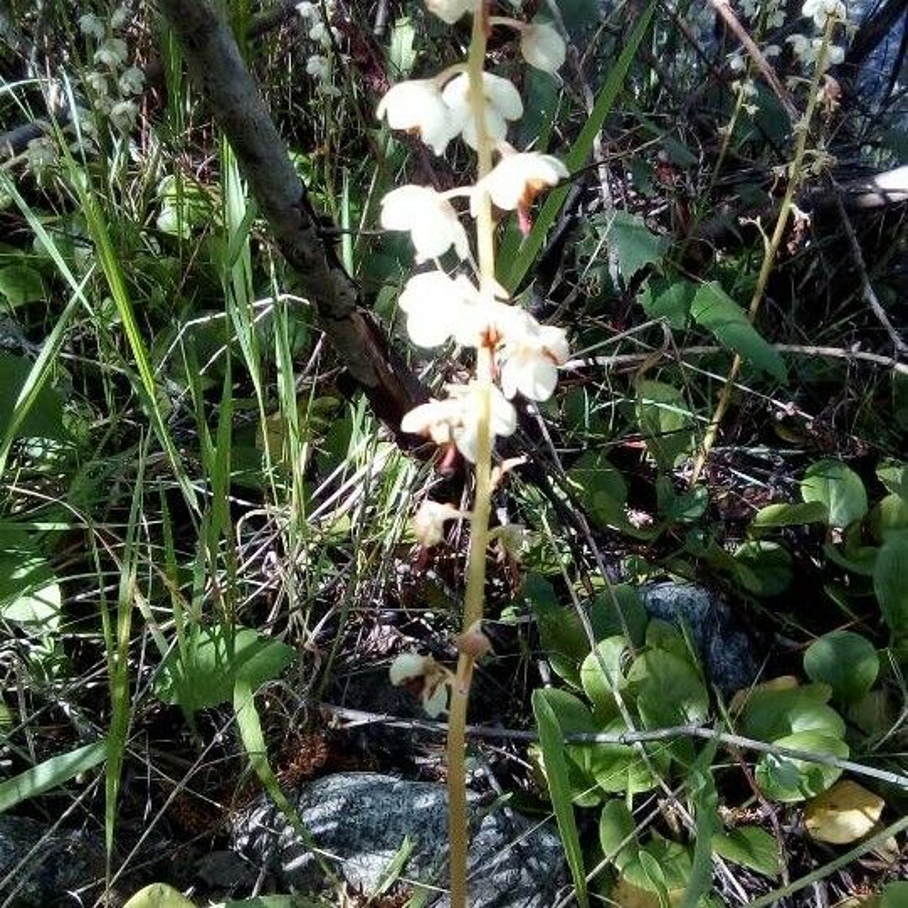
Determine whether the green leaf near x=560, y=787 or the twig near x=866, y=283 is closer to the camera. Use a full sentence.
Measured from the camera, the closer of the green leaf near x=560, y=787 and the twig near x=866, y=283 is the green leaf.

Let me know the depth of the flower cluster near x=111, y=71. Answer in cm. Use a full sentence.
From the viewpoint of this photo, the flower cluster near x=111, y=71 is 84.1 cm away.

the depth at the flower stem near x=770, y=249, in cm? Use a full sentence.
Looking through the camera, the flower stem near x=770, y=249 is about 78.0 cm away.

